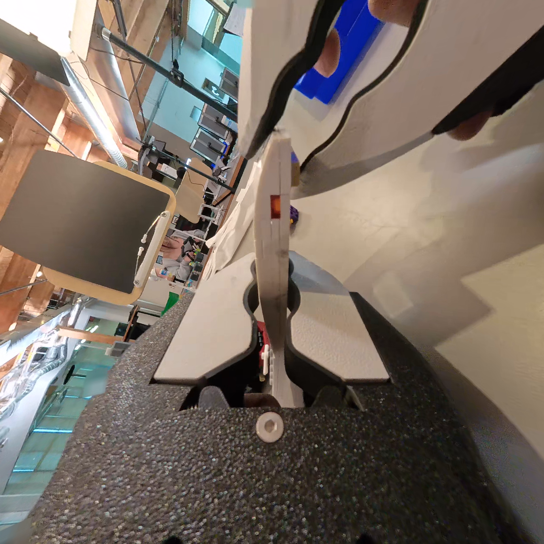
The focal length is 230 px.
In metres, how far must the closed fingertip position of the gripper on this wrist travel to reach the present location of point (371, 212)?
0.086

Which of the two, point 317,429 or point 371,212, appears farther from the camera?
point 371,212

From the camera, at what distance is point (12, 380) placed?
14.952 ft

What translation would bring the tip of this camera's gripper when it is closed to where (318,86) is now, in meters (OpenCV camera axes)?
(0.060, -0.228, 0.149)

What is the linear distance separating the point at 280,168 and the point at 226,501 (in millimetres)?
78

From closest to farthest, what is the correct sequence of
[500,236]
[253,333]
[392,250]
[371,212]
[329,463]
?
[329,463], [253,333], [500,236], [392,250], [371,212]

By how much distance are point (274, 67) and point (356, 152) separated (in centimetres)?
3.8

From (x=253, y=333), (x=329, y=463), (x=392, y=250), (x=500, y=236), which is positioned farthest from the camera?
(x=392, y=250)

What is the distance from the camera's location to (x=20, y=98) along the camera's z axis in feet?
10.549

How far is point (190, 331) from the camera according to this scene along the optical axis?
7.7cm

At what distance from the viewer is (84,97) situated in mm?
3126

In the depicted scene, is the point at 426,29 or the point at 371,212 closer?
the point at 426,29

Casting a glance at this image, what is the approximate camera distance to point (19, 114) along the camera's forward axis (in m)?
3.174

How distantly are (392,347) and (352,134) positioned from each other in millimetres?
71

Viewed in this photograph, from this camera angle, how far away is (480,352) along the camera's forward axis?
90mm

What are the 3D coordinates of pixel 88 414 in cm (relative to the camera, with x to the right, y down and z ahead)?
(-4.5, 3.5, 5.6)

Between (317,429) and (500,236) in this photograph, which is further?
(500,236)

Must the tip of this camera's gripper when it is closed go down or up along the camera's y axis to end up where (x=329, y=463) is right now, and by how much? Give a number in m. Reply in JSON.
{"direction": "down", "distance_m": 0.047}

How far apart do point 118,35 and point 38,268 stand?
15.124ft

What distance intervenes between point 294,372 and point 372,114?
8.5cm

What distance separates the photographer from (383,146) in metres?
0.076

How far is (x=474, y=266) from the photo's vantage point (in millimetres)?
102

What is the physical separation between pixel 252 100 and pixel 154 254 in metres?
0.611

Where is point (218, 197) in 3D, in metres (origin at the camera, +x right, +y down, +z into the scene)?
(-0.485, -0.673, 2.075)

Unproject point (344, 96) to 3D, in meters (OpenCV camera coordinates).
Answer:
(0.088, -0.211, 0.275)

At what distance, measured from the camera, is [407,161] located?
0.157 metres

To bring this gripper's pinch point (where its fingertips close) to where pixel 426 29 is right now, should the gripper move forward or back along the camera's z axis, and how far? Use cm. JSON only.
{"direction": "back", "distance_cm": 8.6}
